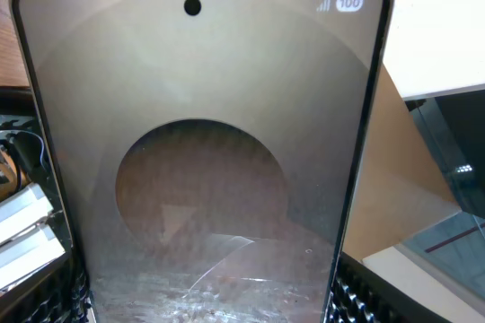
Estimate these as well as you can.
How far up or down in the gripper frame must the TCP shift to be aligned with the phone located at 205,94 (mm)?
up by 56 mm
lateral delta fingertips to the phone located at 205,94
[mm]
left by 1 mm
How far is the phone located at 205,94 from where the picture was taken (mm)?
about 68 mm
